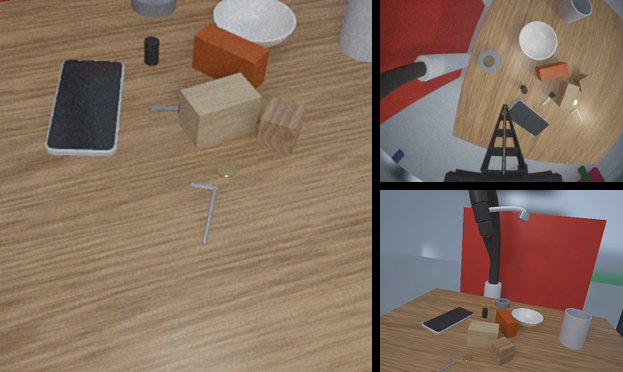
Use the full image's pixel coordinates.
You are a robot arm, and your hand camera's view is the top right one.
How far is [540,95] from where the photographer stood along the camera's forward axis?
1.088 ft

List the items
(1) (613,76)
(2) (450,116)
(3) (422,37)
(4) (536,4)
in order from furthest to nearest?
(2) (450,116) → (3) (422,37) → (1) (613,76) → (4) (536,4)

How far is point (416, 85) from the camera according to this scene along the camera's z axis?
1.514 ft

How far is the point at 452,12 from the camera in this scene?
48.4cm

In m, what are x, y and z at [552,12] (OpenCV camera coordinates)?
(0.150, -0.227, 0.249)

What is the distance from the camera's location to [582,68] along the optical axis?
0.294 metres

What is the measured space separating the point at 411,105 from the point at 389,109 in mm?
1304

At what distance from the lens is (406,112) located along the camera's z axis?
132.8 cm

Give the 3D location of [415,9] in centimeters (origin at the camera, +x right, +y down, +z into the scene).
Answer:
(-31.8, -29.2, 25.0)

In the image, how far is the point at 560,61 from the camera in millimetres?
295

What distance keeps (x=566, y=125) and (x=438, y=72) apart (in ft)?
1.665

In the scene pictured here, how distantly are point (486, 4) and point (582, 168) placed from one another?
295.2cm

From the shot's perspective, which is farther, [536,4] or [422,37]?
[422,37]

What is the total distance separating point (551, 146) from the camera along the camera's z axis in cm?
39.7

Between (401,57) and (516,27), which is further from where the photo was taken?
(401,57)

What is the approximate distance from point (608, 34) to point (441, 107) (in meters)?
1.541

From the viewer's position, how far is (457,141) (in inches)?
54.51
